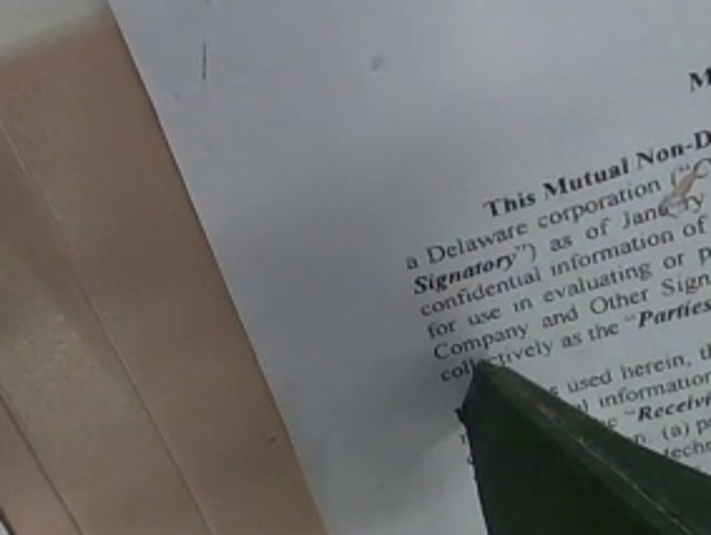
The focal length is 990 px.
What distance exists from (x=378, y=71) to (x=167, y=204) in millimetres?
34

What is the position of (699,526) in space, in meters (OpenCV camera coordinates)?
(0.029, 0.022, 0.089)

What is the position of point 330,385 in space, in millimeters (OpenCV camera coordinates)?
(-4, 18, 153)

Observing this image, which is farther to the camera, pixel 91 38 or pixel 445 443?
pixel 445 443

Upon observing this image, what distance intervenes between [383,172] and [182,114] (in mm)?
29

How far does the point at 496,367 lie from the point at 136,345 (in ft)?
0.175

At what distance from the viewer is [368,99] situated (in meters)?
0.132

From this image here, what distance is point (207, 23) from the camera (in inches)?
4.94

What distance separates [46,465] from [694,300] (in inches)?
4.08

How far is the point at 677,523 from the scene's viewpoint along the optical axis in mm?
89

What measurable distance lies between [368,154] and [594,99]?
3.0 cm

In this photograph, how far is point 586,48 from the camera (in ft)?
0.431

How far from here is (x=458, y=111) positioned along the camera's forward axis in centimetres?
13.4

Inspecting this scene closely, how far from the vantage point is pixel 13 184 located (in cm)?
13.3

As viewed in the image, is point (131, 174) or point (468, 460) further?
point (468, 460)

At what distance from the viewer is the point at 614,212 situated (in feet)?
0.469

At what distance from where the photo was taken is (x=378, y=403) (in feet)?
0.509

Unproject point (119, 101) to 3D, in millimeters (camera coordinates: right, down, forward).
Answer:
(-32, -22, 129)

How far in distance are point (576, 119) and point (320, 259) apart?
0.130ft

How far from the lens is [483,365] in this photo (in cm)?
15.1
